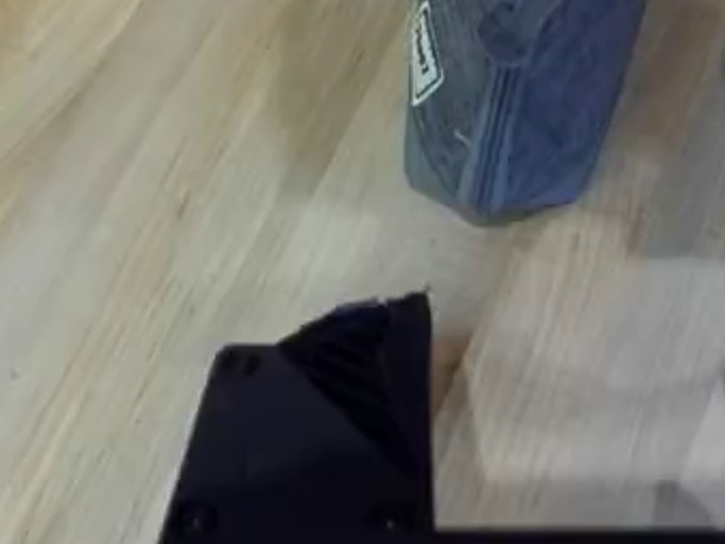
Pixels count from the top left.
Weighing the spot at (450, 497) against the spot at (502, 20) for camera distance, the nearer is the spot at (502, 20).
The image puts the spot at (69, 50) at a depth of 40.9 cm.
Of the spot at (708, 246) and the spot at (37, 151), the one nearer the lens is the spot at (708, 246).
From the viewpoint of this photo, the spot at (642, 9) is 30.9 cm away.
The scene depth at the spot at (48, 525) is 32.7 cm.
